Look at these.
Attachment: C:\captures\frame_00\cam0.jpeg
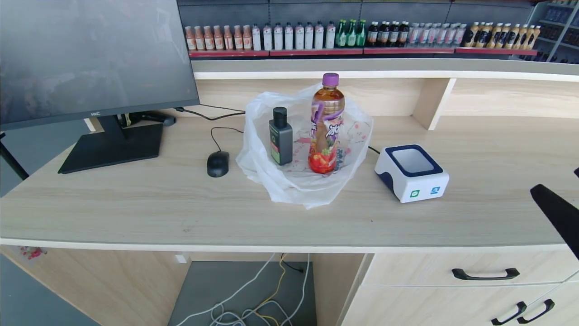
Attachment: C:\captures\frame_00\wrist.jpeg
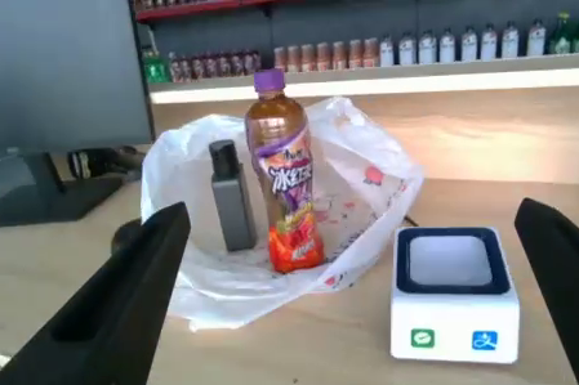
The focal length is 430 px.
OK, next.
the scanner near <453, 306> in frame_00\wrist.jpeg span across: 0.095 m
